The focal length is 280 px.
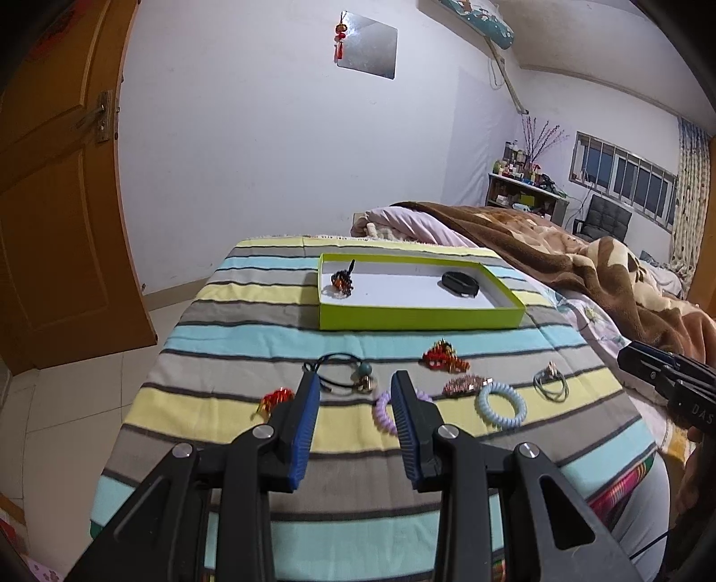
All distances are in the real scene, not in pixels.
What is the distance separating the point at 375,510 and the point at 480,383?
0.542ft

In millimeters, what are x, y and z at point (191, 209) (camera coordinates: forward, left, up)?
(1062, 755, 458)

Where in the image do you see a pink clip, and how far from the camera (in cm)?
[465, 384], 25.0 cm

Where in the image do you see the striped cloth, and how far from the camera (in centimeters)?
(250, 314), 31.9 centimeters

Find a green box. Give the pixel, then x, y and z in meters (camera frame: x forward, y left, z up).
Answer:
[420, 316], at (0.309, -0.077, -0.010)

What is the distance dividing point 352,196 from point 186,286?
1.041 m

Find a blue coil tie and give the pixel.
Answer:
(501,404)

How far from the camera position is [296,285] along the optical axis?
38.9cm

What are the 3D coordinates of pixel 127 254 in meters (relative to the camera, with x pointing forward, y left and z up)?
(0.701, 0.783, 0.184)

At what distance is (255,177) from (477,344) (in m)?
1.248

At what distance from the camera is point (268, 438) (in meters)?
0.073

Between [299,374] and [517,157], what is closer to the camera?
[299,374]

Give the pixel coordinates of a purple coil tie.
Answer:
[385, 414]

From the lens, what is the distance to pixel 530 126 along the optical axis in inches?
74.65

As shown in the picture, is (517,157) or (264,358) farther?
(517,157)

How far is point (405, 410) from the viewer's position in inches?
3.56

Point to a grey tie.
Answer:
(550,383)

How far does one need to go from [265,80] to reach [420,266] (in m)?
1.207

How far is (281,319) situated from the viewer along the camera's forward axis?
1.037 feet

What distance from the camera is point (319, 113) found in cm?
113.7

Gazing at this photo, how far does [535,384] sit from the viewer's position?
252 mm

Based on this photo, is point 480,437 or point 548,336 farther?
point 548,336

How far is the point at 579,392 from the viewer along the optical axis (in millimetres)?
238
